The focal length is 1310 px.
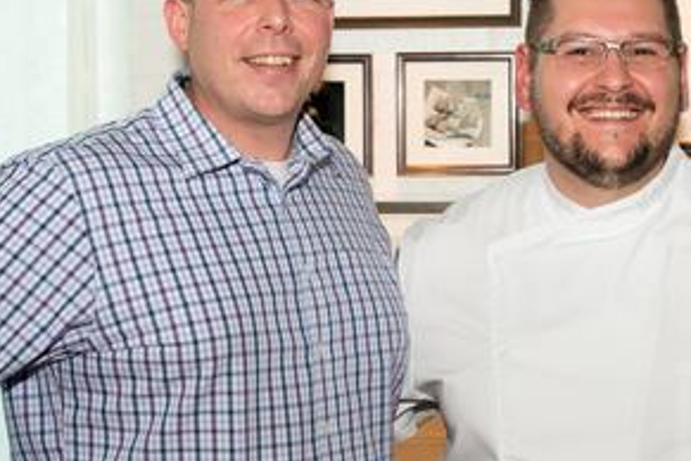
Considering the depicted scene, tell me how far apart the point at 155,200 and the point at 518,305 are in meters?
0.55

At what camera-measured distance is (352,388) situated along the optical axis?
188 centimetres

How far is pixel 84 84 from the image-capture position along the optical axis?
2828mm

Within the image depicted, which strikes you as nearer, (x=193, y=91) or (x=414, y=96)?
(x=193, y=91)

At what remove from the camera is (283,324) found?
1.82m

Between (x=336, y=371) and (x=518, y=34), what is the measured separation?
1.10 m

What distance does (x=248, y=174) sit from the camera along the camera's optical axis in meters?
1.90

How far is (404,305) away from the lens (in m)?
2.04

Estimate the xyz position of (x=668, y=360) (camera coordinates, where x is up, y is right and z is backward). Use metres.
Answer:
(-0.19, 0.46, -1.85)

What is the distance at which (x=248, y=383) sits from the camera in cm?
178

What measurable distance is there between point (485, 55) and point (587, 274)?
896 millimetres

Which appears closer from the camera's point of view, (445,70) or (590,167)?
(590,167)

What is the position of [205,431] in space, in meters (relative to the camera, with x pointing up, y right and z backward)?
(-0.27, -0.19, -1.75)

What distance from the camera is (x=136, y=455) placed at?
5.73ft

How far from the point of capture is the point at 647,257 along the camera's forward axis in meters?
1.88

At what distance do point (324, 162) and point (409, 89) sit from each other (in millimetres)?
664

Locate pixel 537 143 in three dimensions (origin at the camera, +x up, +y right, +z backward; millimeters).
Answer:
(181, 402, -2713)

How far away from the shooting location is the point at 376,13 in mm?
2704

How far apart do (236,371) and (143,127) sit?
1.28ft

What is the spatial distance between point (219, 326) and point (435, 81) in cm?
109

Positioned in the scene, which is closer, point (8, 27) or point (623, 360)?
point (623, 360)
